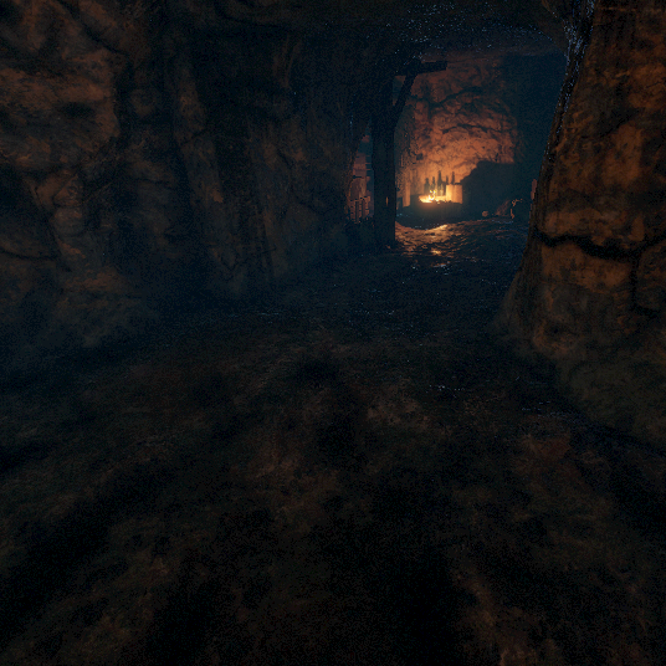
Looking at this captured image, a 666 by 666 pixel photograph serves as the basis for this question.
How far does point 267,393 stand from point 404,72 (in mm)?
8204

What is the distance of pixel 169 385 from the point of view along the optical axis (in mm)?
5035

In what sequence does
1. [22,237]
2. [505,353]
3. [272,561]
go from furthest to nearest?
[22,237] → [505,353] → [272,561]

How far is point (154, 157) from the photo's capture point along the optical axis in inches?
280

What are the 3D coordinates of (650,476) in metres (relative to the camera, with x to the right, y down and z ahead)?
(2.62, 1.17, 3.33)

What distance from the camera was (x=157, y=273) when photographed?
7737 millimetres

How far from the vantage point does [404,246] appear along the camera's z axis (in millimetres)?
10589

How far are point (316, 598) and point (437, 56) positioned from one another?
36.8 ft

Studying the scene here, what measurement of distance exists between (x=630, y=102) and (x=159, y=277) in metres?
7.50

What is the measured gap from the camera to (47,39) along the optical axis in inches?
196

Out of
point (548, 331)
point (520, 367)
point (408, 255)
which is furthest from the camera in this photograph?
point (408, 255)

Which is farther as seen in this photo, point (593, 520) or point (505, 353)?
point (505, 353)

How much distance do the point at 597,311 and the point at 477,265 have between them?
468 cm

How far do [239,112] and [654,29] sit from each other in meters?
5.79

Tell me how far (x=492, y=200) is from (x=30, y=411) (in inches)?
520

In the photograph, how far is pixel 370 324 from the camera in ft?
20.8

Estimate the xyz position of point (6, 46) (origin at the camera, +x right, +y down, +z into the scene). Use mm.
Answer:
(-4260, -3746, 5012)

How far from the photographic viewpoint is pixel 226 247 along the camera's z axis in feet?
24.3

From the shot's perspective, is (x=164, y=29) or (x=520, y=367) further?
(x=164, y=29)

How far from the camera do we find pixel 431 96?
487 inches

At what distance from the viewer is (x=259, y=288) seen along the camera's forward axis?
788cm

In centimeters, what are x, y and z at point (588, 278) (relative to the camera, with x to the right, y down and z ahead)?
(254, -55, 390)

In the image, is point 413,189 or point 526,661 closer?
point 526,661
